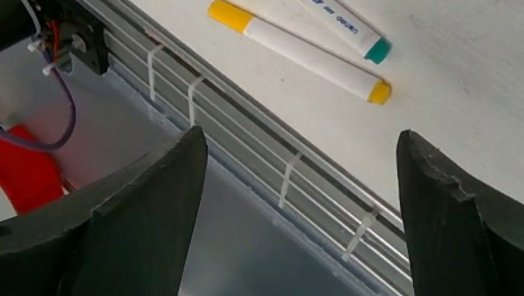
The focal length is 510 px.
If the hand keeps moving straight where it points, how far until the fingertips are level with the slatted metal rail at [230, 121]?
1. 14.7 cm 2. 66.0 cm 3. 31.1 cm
1.
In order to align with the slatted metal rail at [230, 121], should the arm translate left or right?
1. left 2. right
1.
